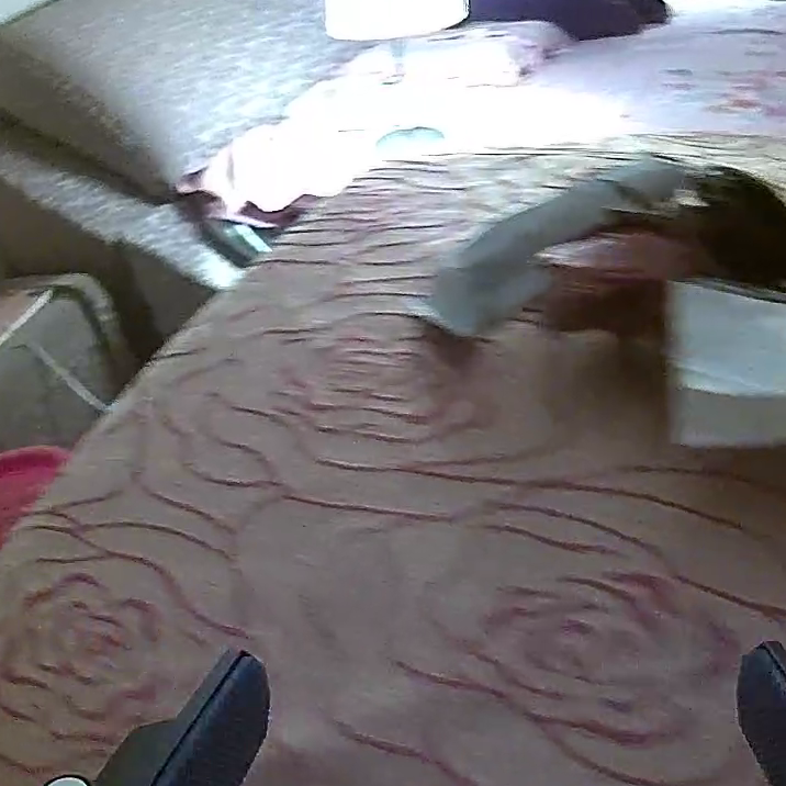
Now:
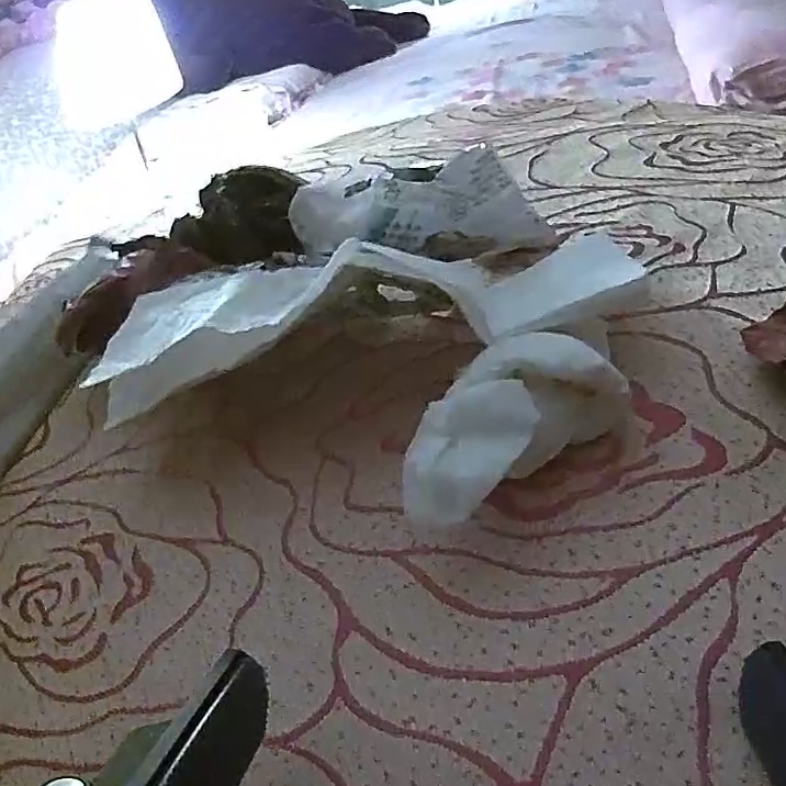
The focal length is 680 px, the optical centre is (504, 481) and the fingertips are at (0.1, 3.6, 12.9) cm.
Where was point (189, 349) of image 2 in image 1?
out of view
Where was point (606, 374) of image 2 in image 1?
out of view
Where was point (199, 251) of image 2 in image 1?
[708, 253]
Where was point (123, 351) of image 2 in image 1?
[719, 361]
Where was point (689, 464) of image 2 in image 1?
out of view
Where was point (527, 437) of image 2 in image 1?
out of view
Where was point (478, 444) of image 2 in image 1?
out of view
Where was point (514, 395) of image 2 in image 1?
out of view
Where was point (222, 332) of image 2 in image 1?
out of view
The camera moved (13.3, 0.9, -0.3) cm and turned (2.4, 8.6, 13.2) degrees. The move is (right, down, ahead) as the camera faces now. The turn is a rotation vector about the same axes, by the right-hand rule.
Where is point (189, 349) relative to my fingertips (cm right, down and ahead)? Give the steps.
Match in image 1: out of view, so can't triangulate
Estimated depth ≈ 15.8 cm
Right of the camera ≈ -8.0 cm
Down from the camera ≈ -3.4 cm
From the fingertips = (right, down, depth) − fingertips = (-8.0, -3.4, 15.8) − (0.1, 3.6, 12.9) = (-8.1, -7.0, 2.9) cm
If I closed now, would that point be between the fingertips? no
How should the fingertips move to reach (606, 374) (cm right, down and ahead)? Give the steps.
Match in image 1: out of view, so can't triangulate
Estimated depth ≈ 15.3 cm
Right of the camera = (x − centre x) × depth ÷ focal length = (606 − 504) × 15.3 ÷ 680 = 2.3 cm
Down from the camera = (y − centre y) × depth ÷ focal length = (374 − 481) × 15.3 ÷ 680 = -2.4 cm
From the fingertips = (right, down, depth) − fingertips = (2.3, -2.4, 15.3) − (0.1, 3.6, 12.9) = (2.2, -6.0, 2.4) cm
If I closed now, would that point be between the fingertips? no
